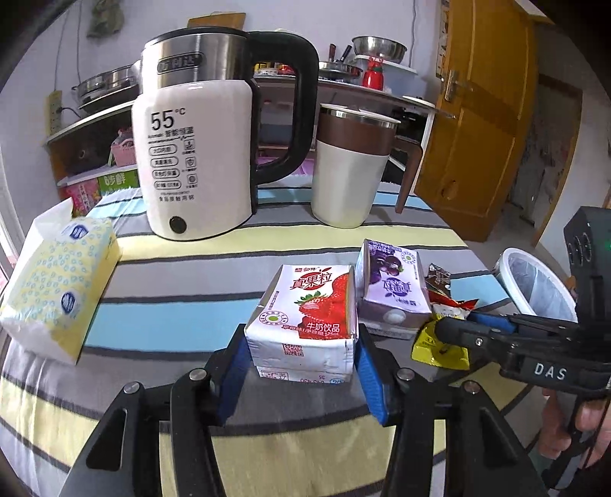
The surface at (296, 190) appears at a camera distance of 13 inches.
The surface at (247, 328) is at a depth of 4 inches.
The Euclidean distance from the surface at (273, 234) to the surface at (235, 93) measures 6 inches.
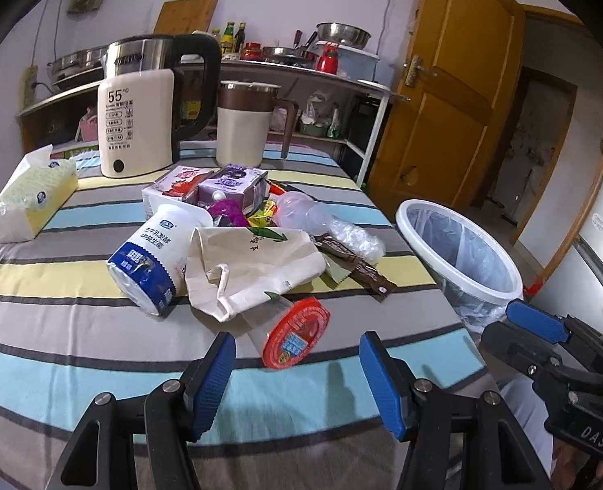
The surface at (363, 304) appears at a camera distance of 8 inches.
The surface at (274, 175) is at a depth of 14 inches.
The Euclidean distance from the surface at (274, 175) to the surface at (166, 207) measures 9 inches.
